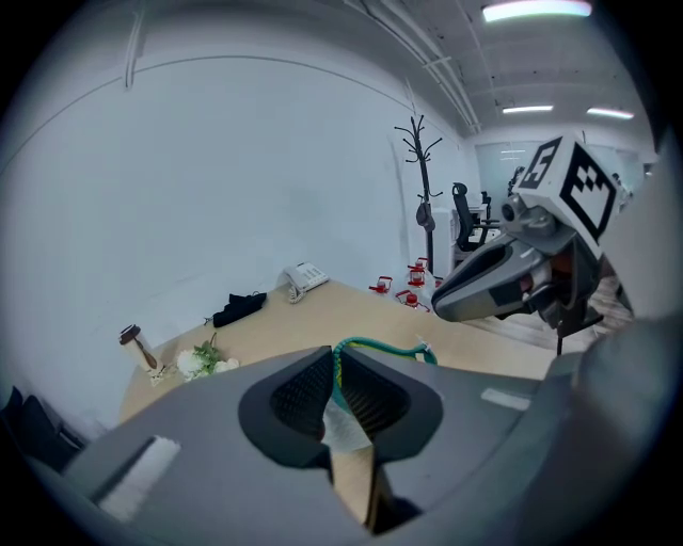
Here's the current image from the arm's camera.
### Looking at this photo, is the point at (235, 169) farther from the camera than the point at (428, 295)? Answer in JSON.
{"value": false}

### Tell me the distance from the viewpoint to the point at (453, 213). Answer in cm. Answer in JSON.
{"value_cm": 162.4}

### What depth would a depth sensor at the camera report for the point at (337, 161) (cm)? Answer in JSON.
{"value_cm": 90.9}

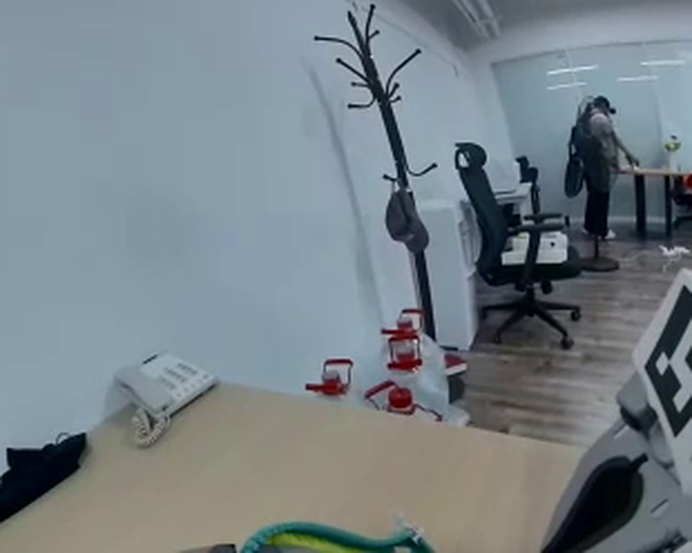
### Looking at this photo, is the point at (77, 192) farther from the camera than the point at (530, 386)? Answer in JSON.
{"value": false}

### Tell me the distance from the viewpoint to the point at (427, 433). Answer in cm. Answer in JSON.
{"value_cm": 38.9}

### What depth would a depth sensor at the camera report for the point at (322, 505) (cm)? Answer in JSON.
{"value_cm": 30.0}

